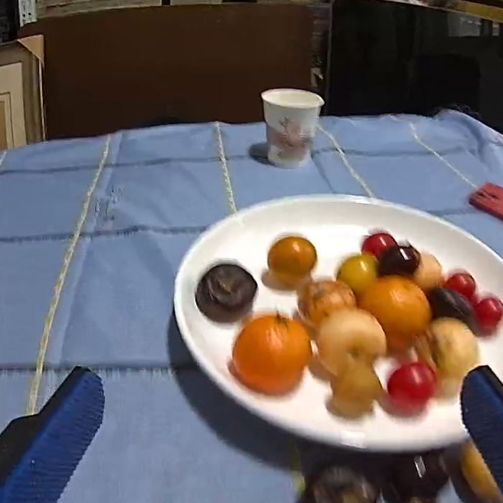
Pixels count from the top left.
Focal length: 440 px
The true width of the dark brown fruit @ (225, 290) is 4 cm.
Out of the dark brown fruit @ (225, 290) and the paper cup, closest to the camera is the dark brown fruit.
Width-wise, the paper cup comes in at 6 cm.
